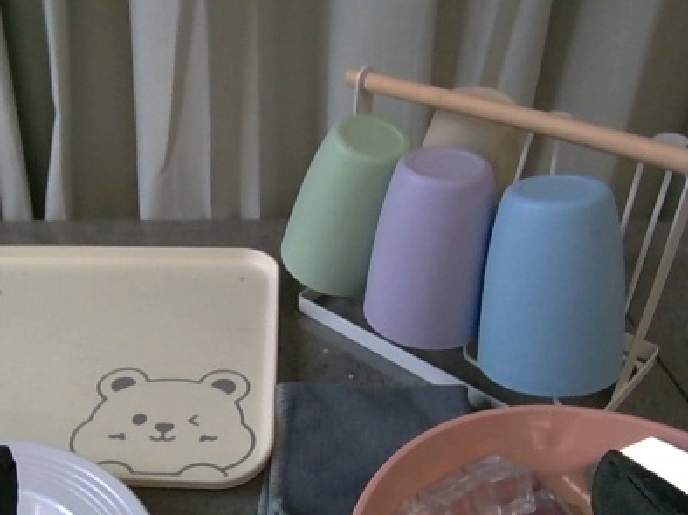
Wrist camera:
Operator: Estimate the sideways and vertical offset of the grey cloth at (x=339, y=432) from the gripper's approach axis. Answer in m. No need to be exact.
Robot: right: 0.05 metres, then down: 0.20 metres
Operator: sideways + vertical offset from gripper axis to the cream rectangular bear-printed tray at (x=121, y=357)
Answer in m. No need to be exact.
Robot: left: 0.10 metres, then down: 0.21 metres
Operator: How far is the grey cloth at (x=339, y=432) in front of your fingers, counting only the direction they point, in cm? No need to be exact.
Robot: 25 centimetres
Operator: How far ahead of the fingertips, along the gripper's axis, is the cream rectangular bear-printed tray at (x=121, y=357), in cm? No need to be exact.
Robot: 34 centimetres
